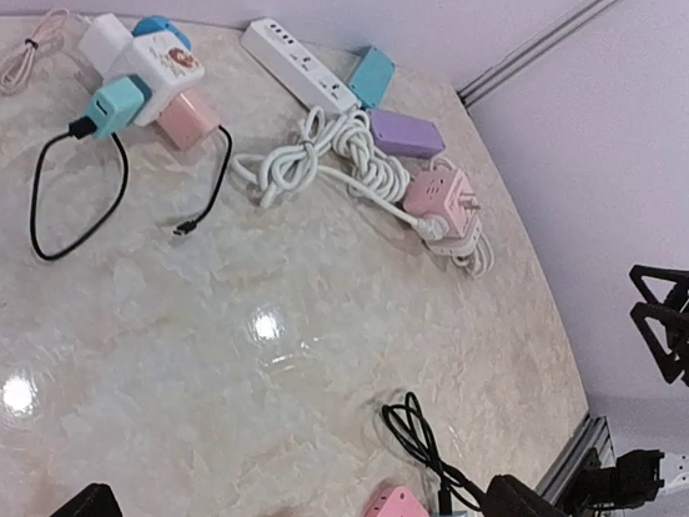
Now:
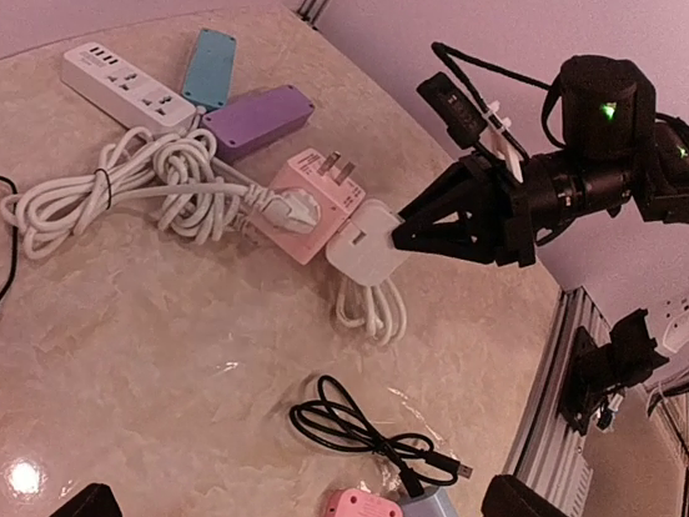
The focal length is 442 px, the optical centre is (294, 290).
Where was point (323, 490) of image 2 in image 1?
[380, 480]
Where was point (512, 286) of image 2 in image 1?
[554, 390]
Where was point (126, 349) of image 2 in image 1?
[280, 307]
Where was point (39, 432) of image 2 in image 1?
[191, 341]
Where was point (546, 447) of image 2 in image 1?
out of view
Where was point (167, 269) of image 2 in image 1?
[326, 260]
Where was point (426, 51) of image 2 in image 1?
[551, 170]
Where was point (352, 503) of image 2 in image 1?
[400, 499]
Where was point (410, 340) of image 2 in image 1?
[472, 394]
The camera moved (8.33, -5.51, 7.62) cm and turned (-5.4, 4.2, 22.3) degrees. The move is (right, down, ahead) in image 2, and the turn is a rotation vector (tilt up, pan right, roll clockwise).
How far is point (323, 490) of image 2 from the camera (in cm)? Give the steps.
Match in image 1: (380, 480)
Lens distortion: too large to triangulate
Estimated depth ≈ 32.5 cm
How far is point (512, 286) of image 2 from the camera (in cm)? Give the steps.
Match in image 1: (554, 390)
Lens distortion: too large to triangulate
Estimated depth ≈ 58.7 cm
